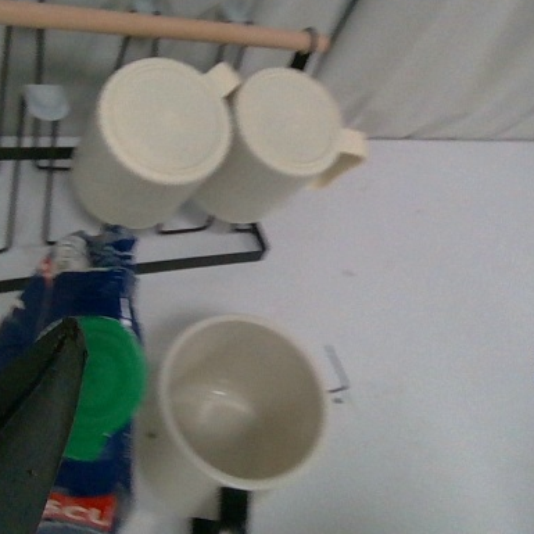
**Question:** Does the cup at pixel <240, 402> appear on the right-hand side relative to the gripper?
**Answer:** No.

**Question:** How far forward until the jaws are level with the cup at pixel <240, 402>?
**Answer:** About 17.5 centimeters along the axis.

